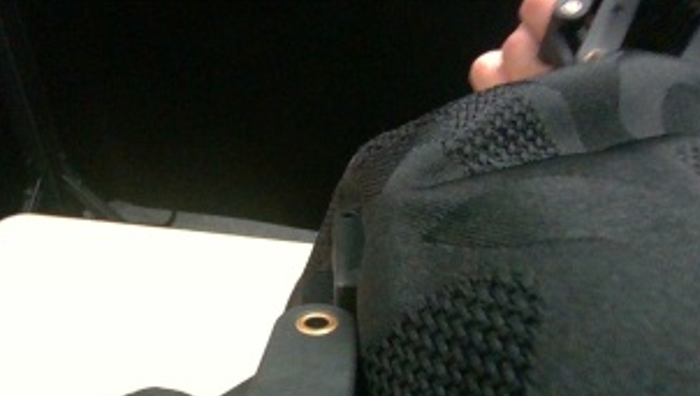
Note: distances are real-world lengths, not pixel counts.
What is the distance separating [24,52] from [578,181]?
1.306 meters

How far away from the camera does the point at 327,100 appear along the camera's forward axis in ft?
3.032

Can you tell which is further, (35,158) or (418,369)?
(35,158)

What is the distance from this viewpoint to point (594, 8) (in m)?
0.181

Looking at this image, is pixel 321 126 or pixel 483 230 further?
pixel 321 126

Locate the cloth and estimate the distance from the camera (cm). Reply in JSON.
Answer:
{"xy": [592, 297], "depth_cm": 6.0}

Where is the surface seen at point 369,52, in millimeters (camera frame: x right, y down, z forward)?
(32, -242, 857)

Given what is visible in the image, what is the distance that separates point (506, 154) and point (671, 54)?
0.465 feet

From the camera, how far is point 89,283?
0.473 metres

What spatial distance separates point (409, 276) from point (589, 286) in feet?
0.081

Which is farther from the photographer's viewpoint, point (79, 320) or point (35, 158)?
point (35, 158)

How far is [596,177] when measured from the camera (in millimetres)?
71

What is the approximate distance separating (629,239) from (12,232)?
0.651 m

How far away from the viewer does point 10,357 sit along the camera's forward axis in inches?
15.04

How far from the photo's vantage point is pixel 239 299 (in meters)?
0.455

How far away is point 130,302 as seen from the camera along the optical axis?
44.8 centimetres

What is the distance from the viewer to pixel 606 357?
57mm

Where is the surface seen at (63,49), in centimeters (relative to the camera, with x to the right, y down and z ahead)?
(-62.0, -32.1, 108.2)
